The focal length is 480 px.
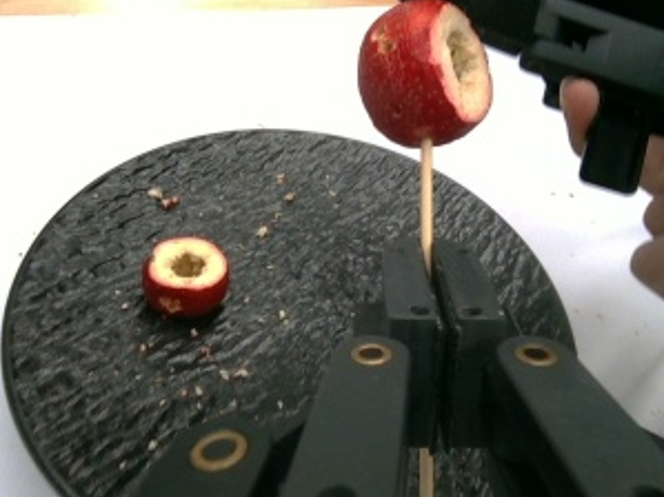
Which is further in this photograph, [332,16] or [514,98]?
[332,16]

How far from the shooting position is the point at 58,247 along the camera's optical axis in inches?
7.07

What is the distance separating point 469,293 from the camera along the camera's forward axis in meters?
0.083

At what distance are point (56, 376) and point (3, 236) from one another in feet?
0.293

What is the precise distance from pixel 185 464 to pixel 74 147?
9.38 inches

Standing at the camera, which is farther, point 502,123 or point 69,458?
point 502,123

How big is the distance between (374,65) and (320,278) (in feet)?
0.419

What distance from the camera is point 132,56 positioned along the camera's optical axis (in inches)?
12.89

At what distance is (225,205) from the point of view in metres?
0.224

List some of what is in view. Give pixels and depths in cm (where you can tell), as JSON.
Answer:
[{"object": "thin wooden skewer", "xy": [427, 220]}, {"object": "black textured plate", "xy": [107, 351], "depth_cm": 16.1}]

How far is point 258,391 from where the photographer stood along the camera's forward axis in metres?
0.166

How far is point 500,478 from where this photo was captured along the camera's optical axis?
72mm

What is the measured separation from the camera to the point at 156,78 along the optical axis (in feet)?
1.032

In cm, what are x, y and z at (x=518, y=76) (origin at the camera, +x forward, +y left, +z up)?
(45.0, -18.1, 16.6)

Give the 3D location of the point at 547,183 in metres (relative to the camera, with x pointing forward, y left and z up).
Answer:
(0.319, -0.149, 0.045)

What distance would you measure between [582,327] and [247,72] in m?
0.273

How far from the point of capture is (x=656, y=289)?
13.3 cm

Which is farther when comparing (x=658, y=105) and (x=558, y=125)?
(x=558, y=125)
